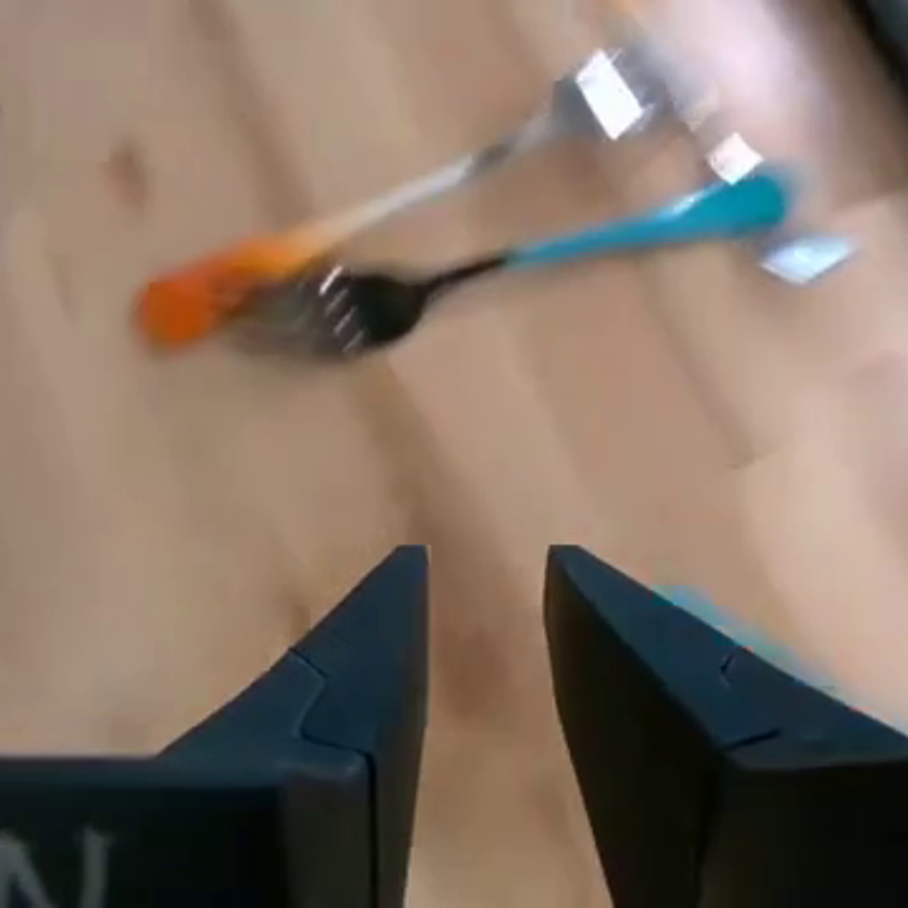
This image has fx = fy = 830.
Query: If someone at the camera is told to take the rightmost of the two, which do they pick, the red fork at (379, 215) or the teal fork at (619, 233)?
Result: The teal fork
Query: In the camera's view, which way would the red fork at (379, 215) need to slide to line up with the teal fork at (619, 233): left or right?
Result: Right
